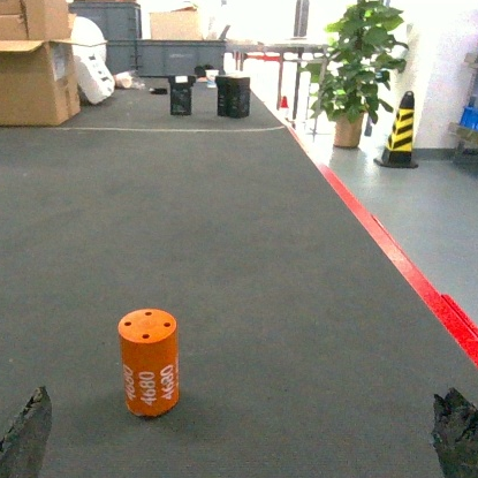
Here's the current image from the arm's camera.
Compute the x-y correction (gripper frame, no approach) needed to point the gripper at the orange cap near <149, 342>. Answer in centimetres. left: 4.6 cm, down: 14.0 cm
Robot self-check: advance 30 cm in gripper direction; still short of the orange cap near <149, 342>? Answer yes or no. no
